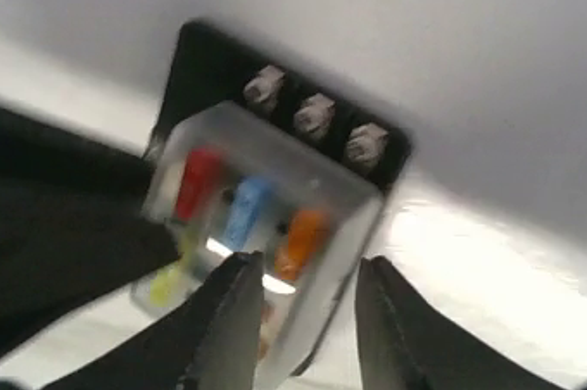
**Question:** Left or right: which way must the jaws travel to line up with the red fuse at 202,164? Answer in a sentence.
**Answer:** In the photo, the red fuse at 202,164 is found to the left of the gripper.

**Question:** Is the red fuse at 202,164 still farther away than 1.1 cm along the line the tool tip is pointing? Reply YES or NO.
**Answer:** YES

